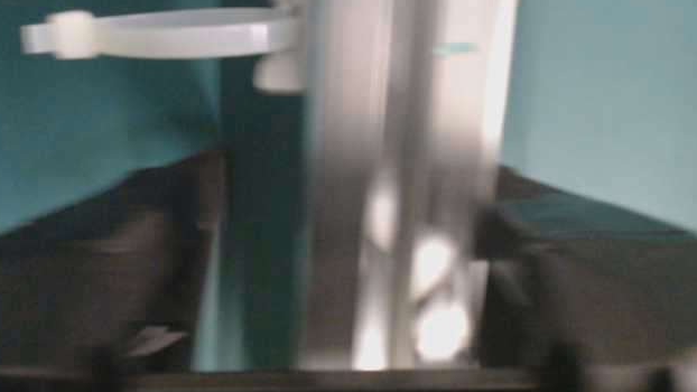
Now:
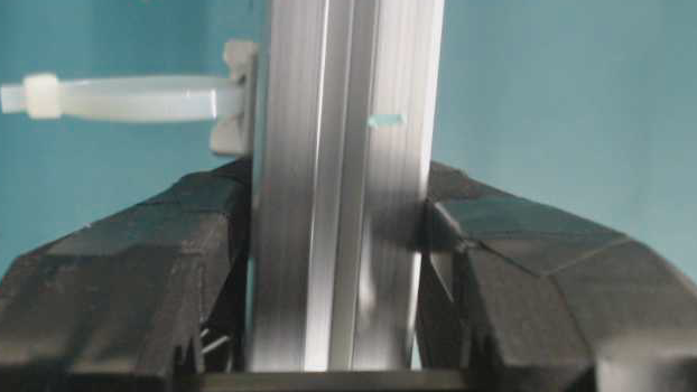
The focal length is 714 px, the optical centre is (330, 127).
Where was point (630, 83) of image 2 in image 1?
out of view
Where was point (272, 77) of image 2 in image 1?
moved
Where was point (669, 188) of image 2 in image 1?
out of view
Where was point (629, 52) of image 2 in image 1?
out of view
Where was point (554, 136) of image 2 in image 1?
out of view
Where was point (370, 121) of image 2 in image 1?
moved
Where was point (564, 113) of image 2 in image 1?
out of view
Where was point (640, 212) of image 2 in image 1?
out of view
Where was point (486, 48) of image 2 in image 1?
out of view
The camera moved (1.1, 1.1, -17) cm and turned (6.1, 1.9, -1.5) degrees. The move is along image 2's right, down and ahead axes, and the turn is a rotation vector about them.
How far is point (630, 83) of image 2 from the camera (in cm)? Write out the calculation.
In image 1: out of view, so can't triangulate
Estimated depth ≈ 33.6 cm
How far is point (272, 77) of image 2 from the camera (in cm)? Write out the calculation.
In image 1: it moved, so can't triangulate
Estimated depth ≈ 11.4 cm
